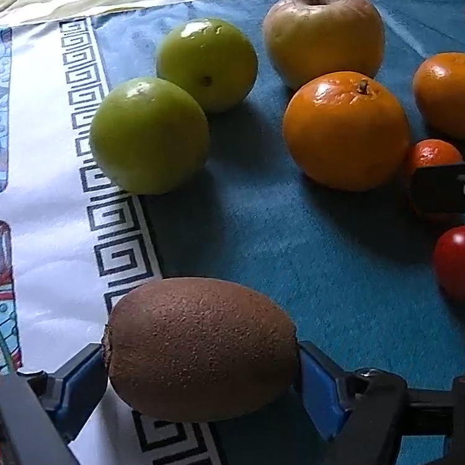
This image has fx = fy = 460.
To avoid crossing, the arm entering from the image's right edge should take which object, the kiwi or the small orange mandarin @ (348, 137)? The small orange mandarin
If the gripper were lined up over the small orange mandarin @ (348, 137) but meant to reach the kiwi, which way should it shift in the image, right or left? Left
Were the photo printed and hung upside down on a wall, which of the kiwi or the small orange mandarin @ (348, 137) would be seen nearer the floor? The small orange mandarin
To touch the small orange mandarin @ (348, 137), would the camera have to travel farther than the kiwi is from it? Yes
Does the small orange mandarin @ (348, 137) miss out on being the less distant of it and the kiwi from the lens? Yes
